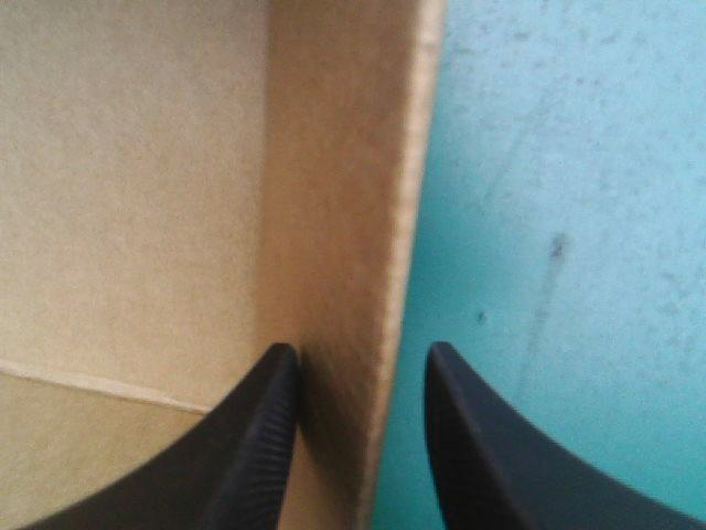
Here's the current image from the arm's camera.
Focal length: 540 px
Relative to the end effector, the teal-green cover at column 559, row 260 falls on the right.
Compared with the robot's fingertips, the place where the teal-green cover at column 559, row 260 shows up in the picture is higher.
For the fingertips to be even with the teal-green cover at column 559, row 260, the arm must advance 8.6 centimetres.
